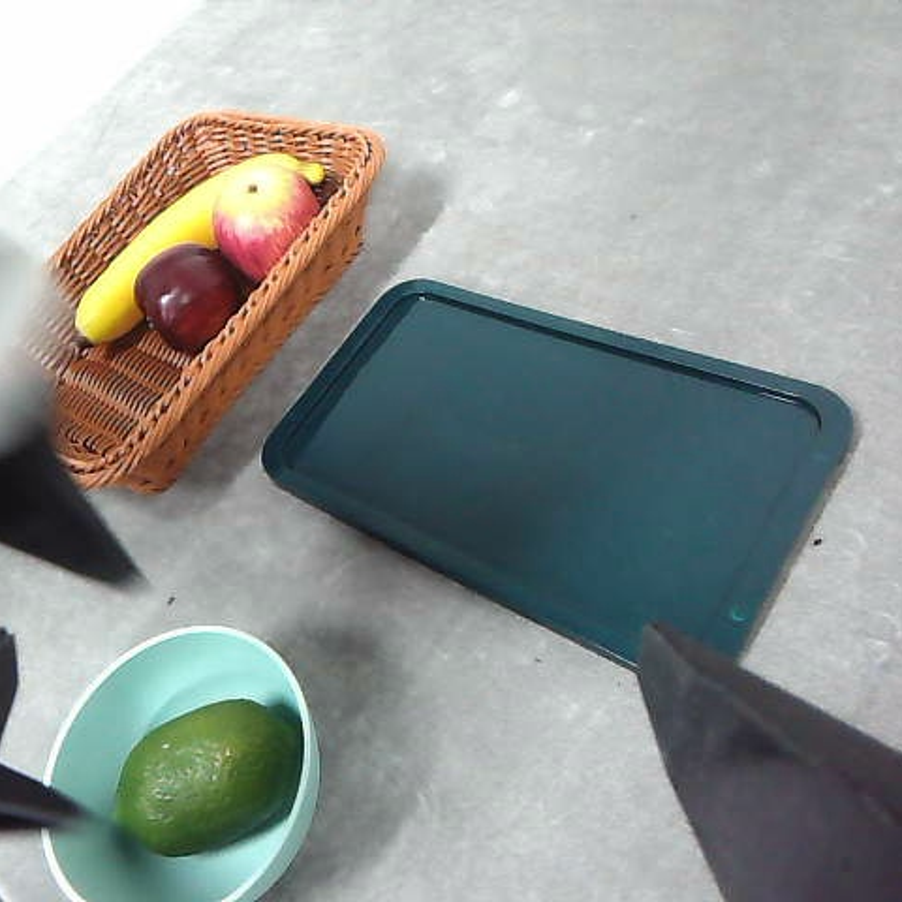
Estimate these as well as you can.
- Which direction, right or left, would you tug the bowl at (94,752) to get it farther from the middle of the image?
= left
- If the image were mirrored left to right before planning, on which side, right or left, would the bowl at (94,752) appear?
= right
